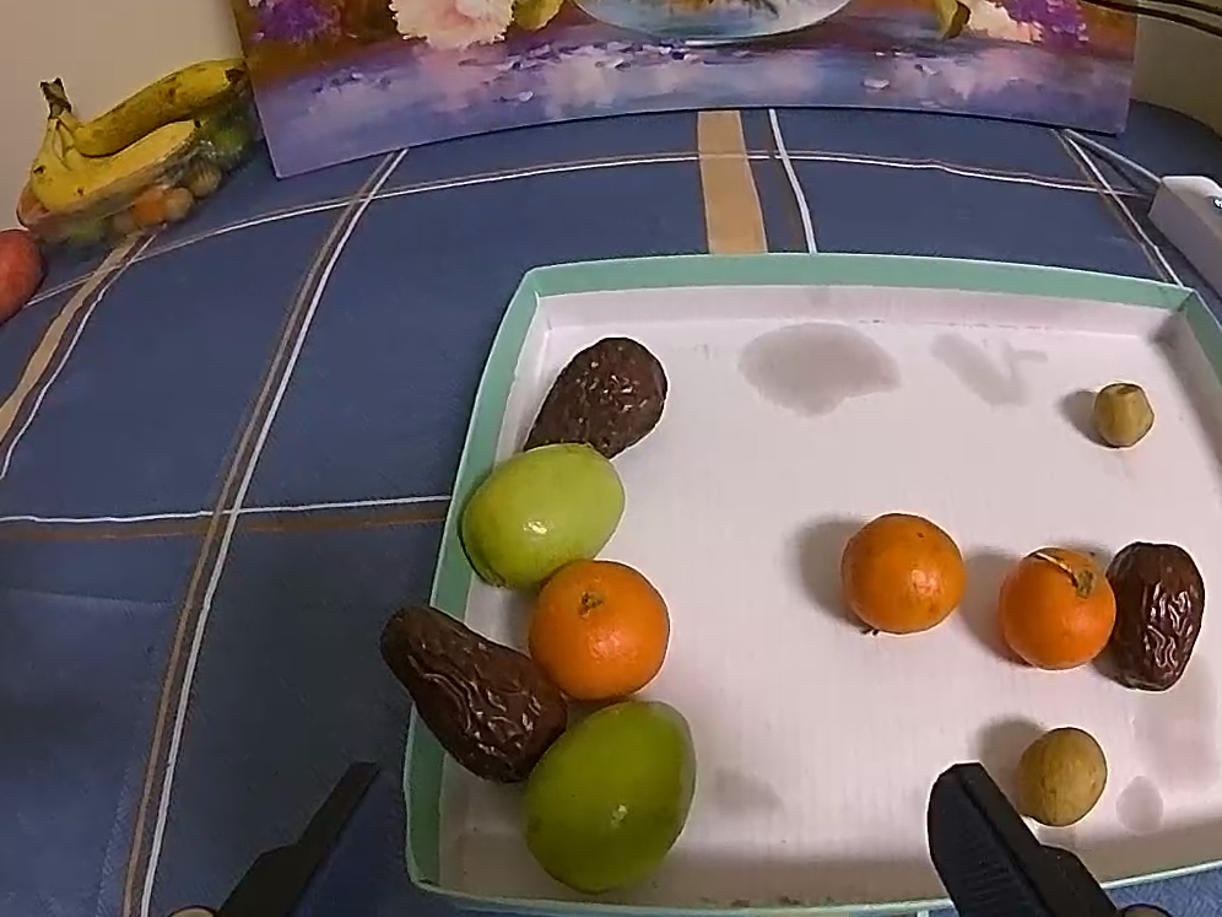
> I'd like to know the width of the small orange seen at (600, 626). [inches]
1.5in
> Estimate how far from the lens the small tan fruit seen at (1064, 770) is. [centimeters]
17.0cm
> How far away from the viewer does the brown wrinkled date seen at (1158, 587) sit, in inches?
7.3in
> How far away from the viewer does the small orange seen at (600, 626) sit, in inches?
7.6in
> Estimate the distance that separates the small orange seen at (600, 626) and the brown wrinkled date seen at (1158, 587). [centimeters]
16.1cm
